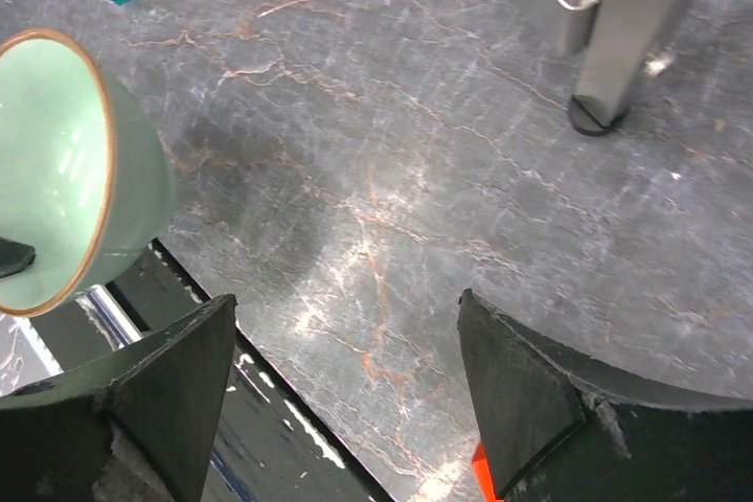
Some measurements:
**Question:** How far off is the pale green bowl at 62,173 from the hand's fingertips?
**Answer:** About 0.172 m.

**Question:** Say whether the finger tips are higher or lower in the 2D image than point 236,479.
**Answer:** Higher.

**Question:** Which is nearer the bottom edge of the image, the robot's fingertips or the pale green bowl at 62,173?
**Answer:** The robot's fingertips.

